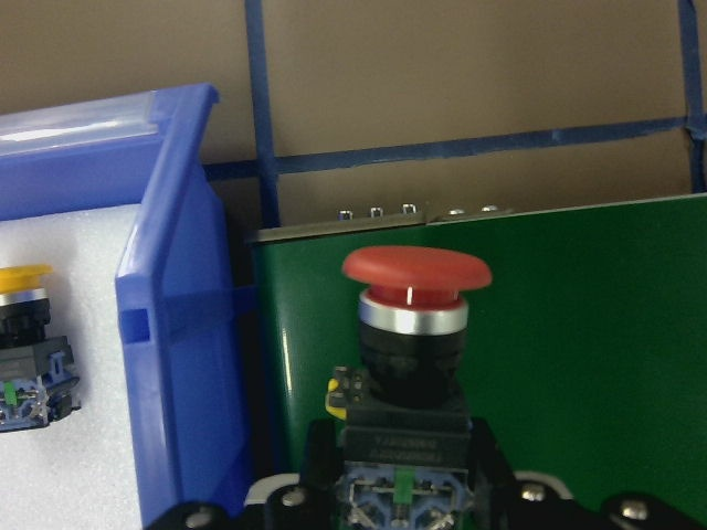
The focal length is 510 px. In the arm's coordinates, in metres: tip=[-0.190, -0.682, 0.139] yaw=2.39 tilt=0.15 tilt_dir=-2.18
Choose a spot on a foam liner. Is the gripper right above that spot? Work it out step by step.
Foam liner: pixel (70, 469)
Where the gripper would land: (396, 450)
Gap right in the picture ≈ -0.169 m
Gap up in the picture ≈ -0.042 m
Picture right, in the arm's axes = (cos(yaw), sin(yaw)) = (cos(2.39), sin(2.39)) = (-0.731, 0.683)
Picture up, in the arm's axes = (-sin(yaw), cos(yaw)) = (-0.683, -0.731)
Move = gap right × picture right + gap up × picture up = -0.169 × (-0.731, 0.683) + (-0.042) × (-0.683, -0.731) = (0.152, -0.085) m
Target = tip + move = (-0.190, -0.682) + (0.152, -0.085) = (-0.038, -0.767) m
Distance to move = √(0.152² + (-0.085)²) = 0.174 m
Lined up (within 0.02 m)? 0.174 ≥ 0.02, so no
